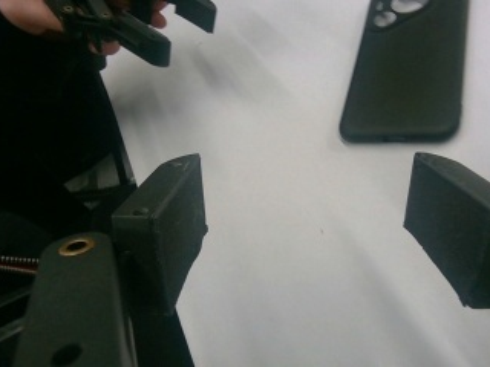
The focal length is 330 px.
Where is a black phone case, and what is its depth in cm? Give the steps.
Position in the image: (403, 98)
Edge pixels: (356, 67), (463, 74)
Apparent size = √((463 - 356)² + (74 - 67)²) = 107 px
True size ≈ 7.4 cm
Distance = focal length · true size / apparent size = 330 · 7.4 / 107 = 22.8 cm
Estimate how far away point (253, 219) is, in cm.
24.0
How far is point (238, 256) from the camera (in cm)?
23.1
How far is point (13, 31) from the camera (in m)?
0.290
